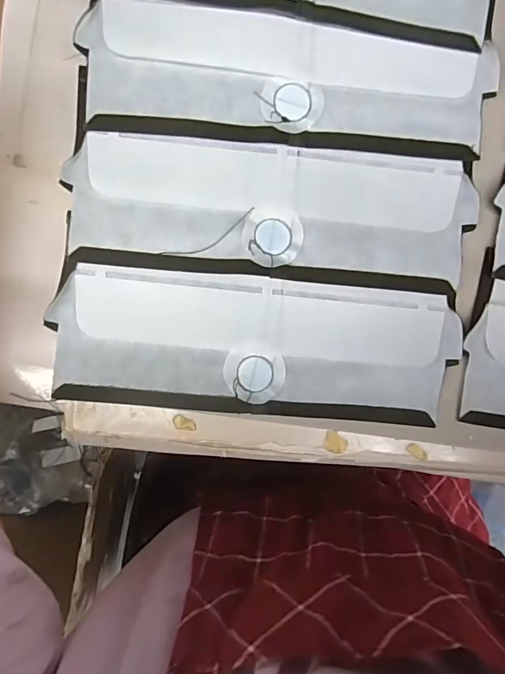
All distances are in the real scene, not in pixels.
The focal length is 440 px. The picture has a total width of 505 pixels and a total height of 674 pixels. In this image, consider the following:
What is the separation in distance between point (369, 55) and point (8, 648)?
1.160 ft

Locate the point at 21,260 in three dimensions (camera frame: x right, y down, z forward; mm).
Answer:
(-152, -51, 289)

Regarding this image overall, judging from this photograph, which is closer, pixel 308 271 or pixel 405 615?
pixel 405 615

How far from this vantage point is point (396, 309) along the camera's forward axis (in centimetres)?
27.1

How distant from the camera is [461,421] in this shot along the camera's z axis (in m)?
0.273

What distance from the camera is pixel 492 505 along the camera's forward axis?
0.821 meters

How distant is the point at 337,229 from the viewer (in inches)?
10.37

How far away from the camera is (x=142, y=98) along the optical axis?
9.82 inches

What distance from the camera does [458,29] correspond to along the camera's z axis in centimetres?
26.2

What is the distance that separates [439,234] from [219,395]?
167 mm

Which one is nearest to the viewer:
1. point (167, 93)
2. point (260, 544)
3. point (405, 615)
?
point (405, 615)

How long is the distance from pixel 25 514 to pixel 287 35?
0.555 metres

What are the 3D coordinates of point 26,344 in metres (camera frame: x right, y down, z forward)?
(-0.152, 0.005, 0.295)

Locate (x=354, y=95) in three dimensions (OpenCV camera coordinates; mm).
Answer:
(60, -143, 260)

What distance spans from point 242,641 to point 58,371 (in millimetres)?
170

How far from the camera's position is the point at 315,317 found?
0.875 ft

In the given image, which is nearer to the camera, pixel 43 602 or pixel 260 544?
pixel 43 602

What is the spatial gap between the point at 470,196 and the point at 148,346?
216 mm

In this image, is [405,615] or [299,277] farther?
[299,277]

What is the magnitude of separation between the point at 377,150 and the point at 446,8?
0.305ft

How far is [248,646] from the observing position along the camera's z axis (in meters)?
0.200

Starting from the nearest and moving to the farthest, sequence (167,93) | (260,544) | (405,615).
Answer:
(405,615) < (167,93) < (260,544)

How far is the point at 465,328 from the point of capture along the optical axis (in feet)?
0.895
